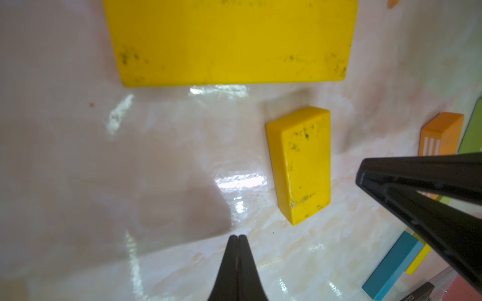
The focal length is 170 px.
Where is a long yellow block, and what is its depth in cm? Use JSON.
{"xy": [298, 134], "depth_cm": 7.9}
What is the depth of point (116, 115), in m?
0.06
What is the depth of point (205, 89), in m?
0.07
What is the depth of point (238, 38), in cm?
5.6
